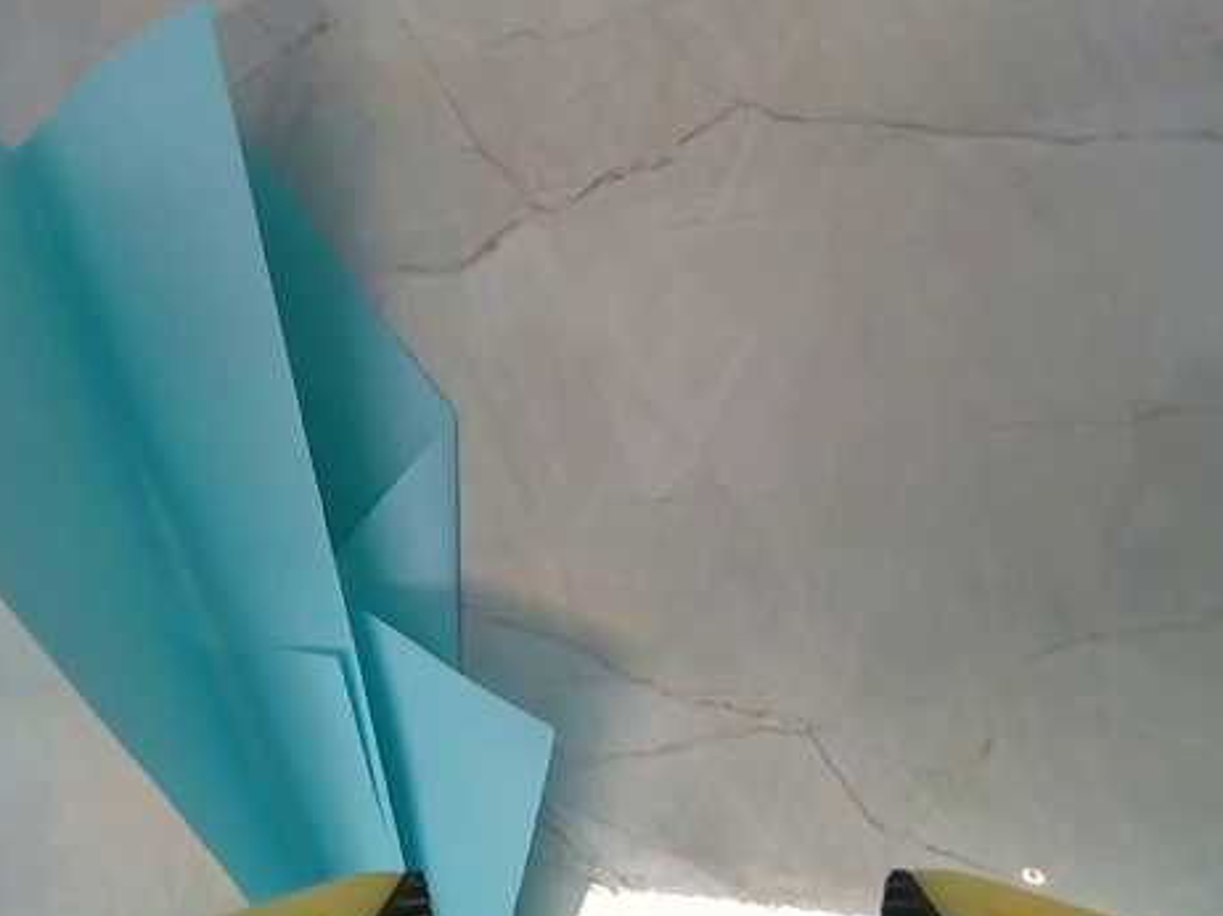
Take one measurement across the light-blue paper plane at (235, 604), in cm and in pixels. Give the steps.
True size: about 6.9 cm
Edges: (84, 697), (457, 469)
Apparent size = sqrt((457 - 84)^2 + (697 - 469)^2) = 437 px
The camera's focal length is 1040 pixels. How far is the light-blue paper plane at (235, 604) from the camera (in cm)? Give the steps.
Distance from the camera = focal length * true size / apparent size = 1040 * 6.9 / 437 = 16.4 cm
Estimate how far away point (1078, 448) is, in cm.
12.4
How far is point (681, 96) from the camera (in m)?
0.147
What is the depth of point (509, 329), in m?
0.164
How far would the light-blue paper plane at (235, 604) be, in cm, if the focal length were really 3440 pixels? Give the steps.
Distance from the camera = focal length * true size / apparent size = 3440 * 6.9 / 437 = 54.3 cm
